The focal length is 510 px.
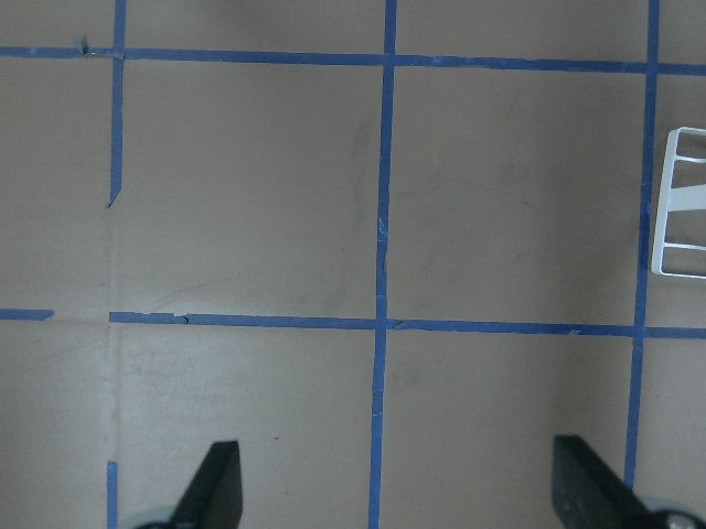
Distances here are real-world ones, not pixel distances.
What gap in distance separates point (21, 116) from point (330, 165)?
11.15 inches

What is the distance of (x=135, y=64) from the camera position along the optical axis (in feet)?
1.50

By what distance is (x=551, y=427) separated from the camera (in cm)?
47.8

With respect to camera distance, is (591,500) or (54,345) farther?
(54,345)

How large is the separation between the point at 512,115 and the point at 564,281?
15.9 cm

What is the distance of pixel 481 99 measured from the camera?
0.46 meters

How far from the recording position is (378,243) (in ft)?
1.53

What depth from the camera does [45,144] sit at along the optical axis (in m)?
0.46

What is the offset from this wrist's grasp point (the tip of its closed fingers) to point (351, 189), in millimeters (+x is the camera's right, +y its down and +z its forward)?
(-15, -128, 304)

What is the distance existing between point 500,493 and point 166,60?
504 mm

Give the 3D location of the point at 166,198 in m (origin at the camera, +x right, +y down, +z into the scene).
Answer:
(-0.171, -0.061, 0.466)

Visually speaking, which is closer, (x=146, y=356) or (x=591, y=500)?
(x=591, y=500)

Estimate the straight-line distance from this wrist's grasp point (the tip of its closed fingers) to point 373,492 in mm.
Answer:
359

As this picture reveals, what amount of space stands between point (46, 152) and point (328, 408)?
13.69 inches

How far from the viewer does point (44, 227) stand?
0.47 metres

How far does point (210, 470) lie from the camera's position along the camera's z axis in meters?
0.13

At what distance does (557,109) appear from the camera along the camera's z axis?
1.507 ft

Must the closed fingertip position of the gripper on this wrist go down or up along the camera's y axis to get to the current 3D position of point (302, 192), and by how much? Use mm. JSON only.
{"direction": "up", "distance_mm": 125}

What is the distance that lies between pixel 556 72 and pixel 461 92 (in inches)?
3.40

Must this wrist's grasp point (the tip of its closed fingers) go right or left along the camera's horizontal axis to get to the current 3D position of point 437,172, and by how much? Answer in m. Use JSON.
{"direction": "right", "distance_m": 0.063}

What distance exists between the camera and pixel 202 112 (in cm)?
46.1

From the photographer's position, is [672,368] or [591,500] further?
[672,368]

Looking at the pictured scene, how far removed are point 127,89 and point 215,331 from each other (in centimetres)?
23.2

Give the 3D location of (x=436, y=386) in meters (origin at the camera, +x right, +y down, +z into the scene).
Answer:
(0.076, 0.112, 0.477)

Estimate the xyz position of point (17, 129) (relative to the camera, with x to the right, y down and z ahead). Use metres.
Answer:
(-0.306, -0.124, 0.462)
